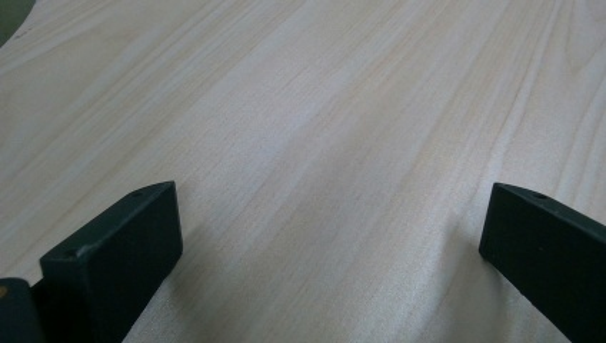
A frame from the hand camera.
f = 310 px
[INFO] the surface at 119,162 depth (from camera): 11 centimeters
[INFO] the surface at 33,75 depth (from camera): 13 centimeters
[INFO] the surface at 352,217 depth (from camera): 10 centimeters
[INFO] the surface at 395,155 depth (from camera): 11 centimeters
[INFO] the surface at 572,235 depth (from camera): 6 centimeters
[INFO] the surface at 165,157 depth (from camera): 11 centimeters
